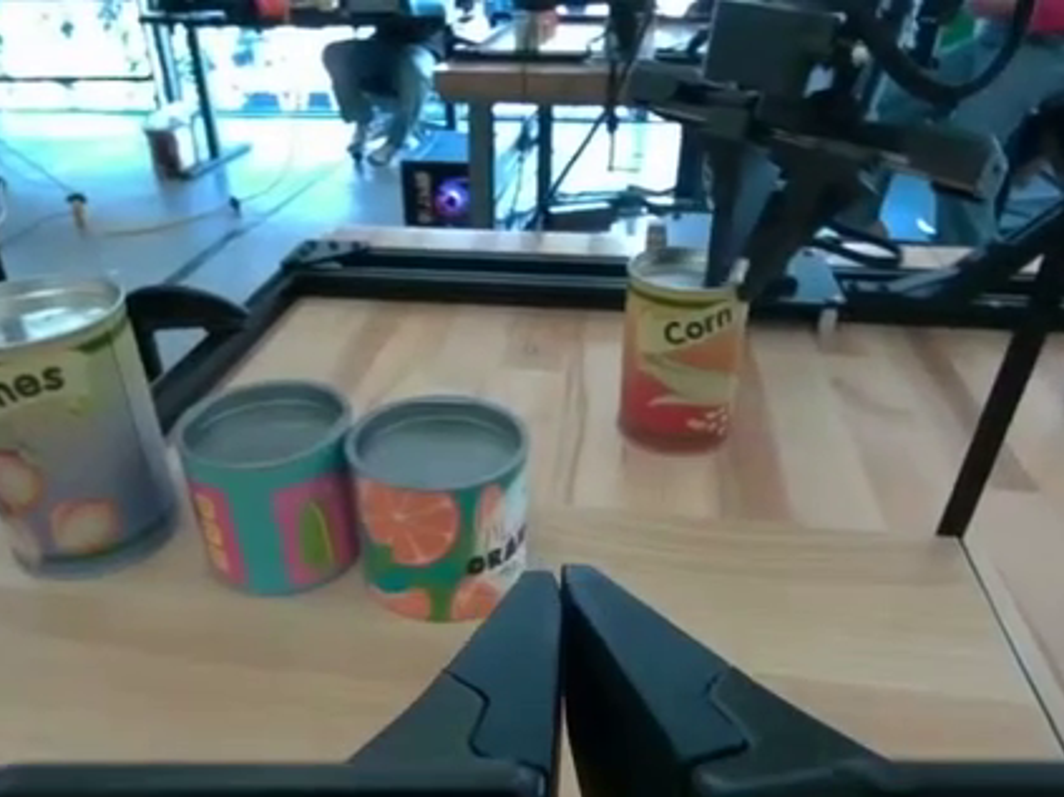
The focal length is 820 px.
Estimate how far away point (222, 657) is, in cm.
27.9
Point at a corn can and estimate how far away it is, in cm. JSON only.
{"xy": [682, 358], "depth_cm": 43.3}
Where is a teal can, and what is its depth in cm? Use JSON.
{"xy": [270, 491], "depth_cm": 27.7}
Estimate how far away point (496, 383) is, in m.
0.536
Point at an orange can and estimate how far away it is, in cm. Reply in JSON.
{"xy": [438, 511], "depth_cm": 26.4}
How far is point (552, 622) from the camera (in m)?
0.086
